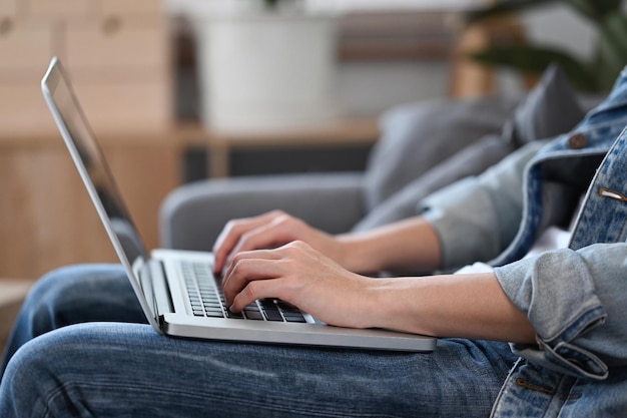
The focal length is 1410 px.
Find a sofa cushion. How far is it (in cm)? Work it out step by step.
Position in the image: (470, 154)
Endpoints: (366, 192), (572, 90)
Span in pixels = √((572 − 366)² + (192 − 90)²) = 230 px
Actual span ≈ 28.8 cm
Depth = focal length × actual span / span in pixels = 1410 × 28.8 / 230 = 176.6 cm
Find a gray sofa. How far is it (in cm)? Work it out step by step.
Position in the image: (389, 169)
Endpoints: (163, 236), (587, 106)
Span in pixels = √((587 − 163)² + (236 − 106)²) = 443 px
Actual span ≈ 59.2 cm
Depth = focal length × actual span / span in pixels = 1410 × 59.2 / 443 = 188.4 cm
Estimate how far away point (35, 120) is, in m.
2.371
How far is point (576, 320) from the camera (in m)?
1.163
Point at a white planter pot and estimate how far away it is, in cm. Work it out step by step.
Position in the image: (266, 70)
Endpoints: (200, 79), (335, 62)
Span in pixels = √((335 − 200)² + (79 − 62)²) = 136 px
Actual span ≈ 22.8 cm
Depth = focal length × actual span / span in pixels = 1410 × 22.8 / 136 = 236.4 cm
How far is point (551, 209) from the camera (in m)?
1.453
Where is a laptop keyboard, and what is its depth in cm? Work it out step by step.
Position in the image: (216, 301)
Endpoints: (185, 284), (303, 322)
Span in pixels = √((303 − 185)² + (322 − 284)²) = 124 px
Actual span ≈ 11.3 cm
Depth = focal length × actual span / span in pixels = 1410 × 11.3 / 124 = 128.5 cm
